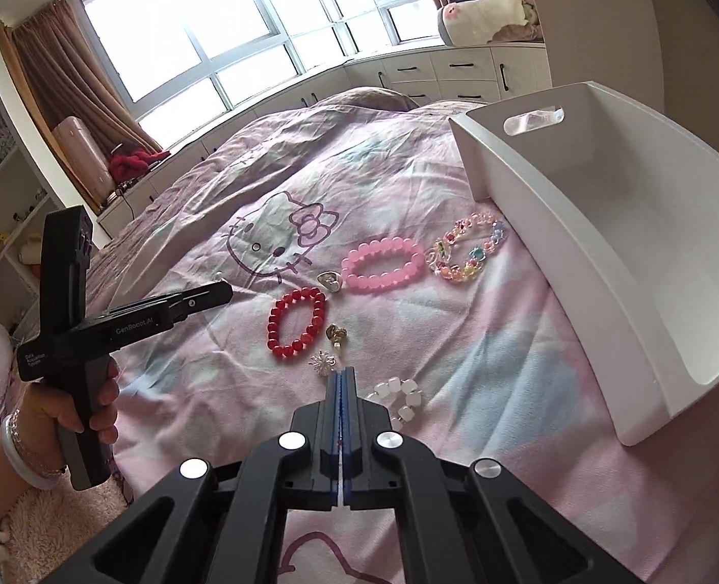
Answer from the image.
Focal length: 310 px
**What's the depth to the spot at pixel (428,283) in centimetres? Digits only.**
26.1

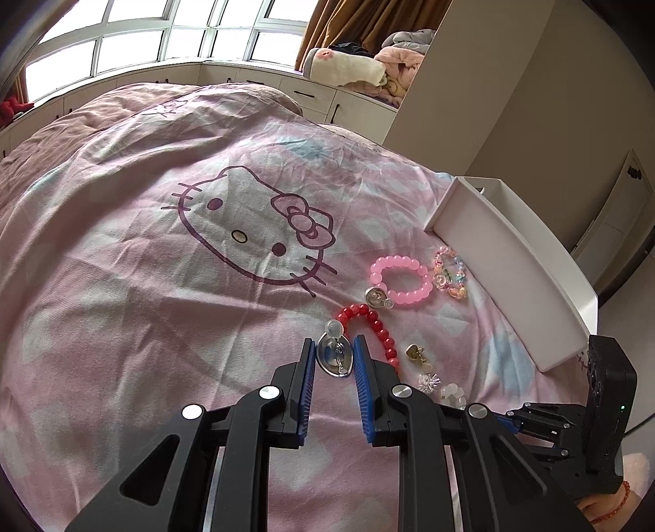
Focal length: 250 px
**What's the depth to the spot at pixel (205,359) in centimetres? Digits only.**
13.7

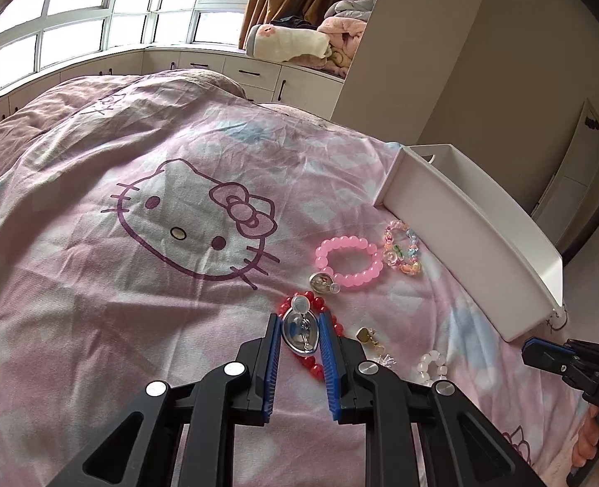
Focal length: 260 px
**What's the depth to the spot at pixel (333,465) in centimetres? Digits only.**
11.5

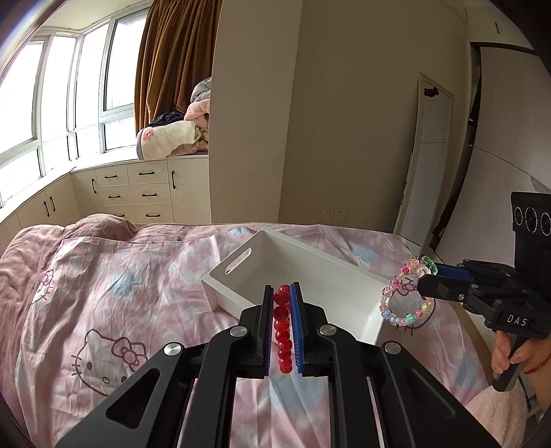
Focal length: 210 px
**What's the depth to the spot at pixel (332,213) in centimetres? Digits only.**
132.4

